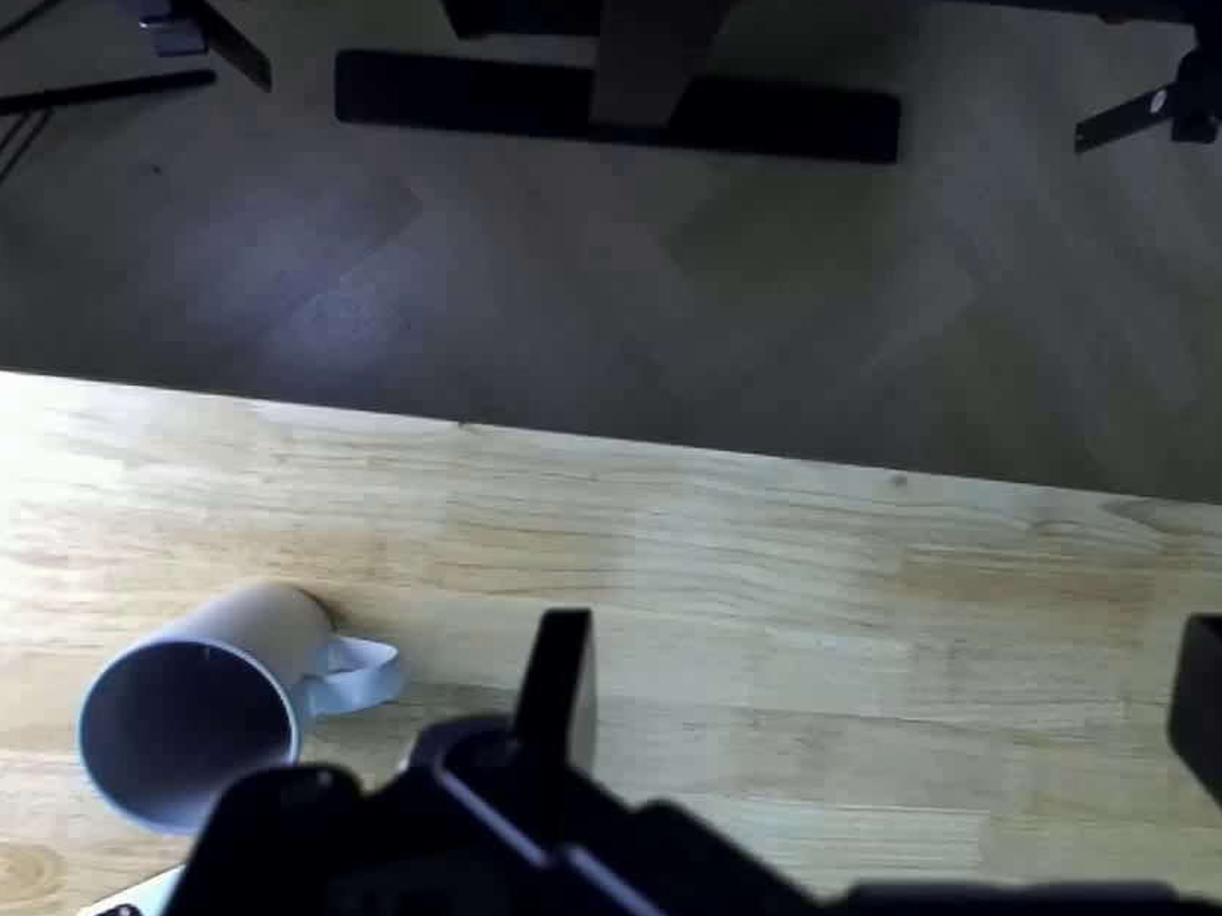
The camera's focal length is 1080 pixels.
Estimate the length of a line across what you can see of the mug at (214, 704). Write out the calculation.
Physical size ≈ 12.7 cm
Endpoints: (93, 787), (333, 623)
Apparent size = √((333 - 93)² + (787 - 623)²) = 291 px
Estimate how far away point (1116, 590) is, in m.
0.605
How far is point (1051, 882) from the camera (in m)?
0.632
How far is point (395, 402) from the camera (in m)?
1.234
